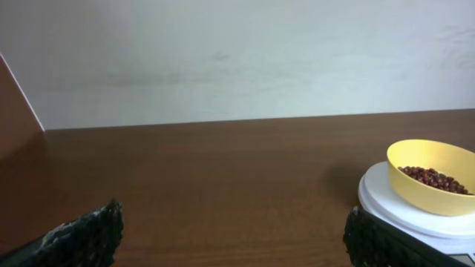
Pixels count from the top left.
How far are the pincers' tips from the yellow bowl near x=427, y=154?
A: 388 mm
B: 1872 mm
C: 852 mm
D: 4114 mm
A
tool tip to the white scale near x=446, y=232, in tool frame
A: right: 246 mm; up: 156 mm; forward: 131 mm
B: right: 246 mm; down: 156 mm; forward: 131 mm
C: left: 246 mm; down: 156 mm; forward: 131 mm
D: left: 246 mm; up: 156 mm; forward: 131 mm
B
